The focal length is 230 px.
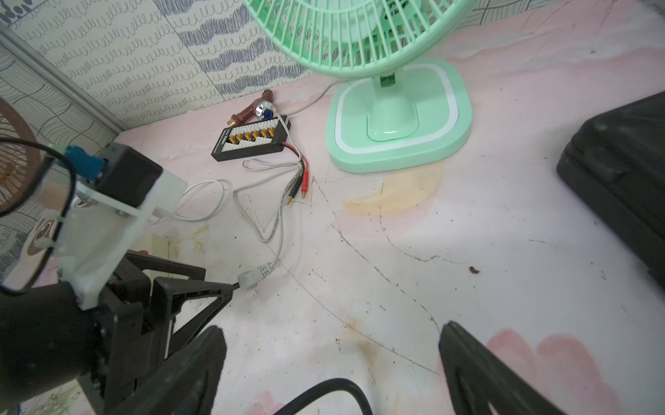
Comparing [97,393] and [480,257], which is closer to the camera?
[97,393]

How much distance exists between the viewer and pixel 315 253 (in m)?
0.274

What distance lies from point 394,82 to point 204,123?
0.463 metres

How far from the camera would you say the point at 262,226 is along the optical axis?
32.2 centimetres

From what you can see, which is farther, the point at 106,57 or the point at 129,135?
the point at 129,135

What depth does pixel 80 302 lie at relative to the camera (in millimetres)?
139

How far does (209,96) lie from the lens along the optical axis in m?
0.606

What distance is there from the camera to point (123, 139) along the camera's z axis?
65.8 centimetres

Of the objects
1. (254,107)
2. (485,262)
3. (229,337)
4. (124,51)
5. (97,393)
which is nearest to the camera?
(97,393)

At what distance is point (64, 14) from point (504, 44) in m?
0.846

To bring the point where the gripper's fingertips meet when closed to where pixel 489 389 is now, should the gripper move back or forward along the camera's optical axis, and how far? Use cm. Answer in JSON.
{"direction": "back", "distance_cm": 2.8}

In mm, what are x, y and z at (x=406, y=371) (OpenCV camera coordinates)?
(63, 129, 190)

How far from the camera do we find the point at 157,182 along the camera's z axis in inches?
6.30

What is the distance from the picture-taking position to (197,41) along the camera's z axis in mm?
501

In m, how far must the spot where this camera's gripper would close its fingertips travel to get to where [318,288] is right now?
0.159

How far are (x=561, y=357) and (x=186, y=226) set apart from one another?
1.482 ft

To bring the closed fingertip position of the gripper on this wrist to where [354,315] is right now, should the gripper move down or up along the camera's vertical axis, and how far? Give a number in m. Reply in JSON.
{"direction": "down", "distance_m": 0.051}

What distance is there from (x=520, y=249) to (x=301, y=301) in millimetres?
212

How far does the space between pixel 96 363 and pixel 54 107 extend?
80.1 centimetres

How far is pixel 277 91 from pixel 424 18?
0.421m

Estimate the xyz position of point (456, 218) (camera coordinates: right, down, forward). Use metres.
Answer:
(0.132, 0.015, 0.241)

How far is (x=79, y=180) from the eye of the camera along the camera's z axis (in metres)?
0.140

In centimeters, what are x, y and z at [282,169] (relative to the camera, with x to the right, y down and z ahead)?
(-7.4, -4.9, 37.0)

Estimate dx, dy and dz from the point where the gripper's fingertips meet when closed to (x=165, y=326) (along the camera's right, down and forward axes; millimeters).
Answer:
(-112, 29, 63)

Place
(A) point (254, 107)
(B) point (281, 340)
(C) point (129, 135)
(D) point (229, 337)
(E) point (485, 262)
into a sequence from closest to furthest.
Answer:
(E) point (485, 262) → (B) point (281, 340) → (D) point (229, 337) → (A) point (254, 107) → (C) point (129, 135)

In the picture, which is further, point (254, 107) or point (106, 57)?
point (106, 57)

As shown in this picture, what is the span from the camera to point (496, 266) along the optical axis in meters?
0.207
